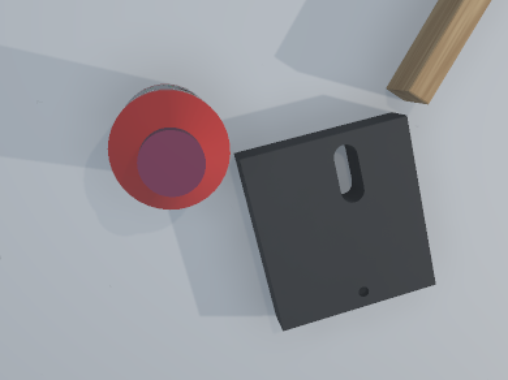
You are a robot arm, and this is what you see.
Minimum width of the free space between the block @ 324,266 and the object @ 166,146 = 15mm
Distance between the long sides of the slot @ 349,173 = 16mm
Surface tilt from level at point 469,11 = 0 deg
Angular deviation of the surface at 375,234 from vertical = 90 deg
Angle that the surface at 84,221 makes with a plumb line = 90 deg
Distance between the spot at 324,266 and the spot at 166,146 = 178mm
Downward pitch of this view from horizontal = 76 deg
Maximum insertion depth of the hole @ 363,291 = 6mm
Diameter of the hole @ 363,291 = 8mm
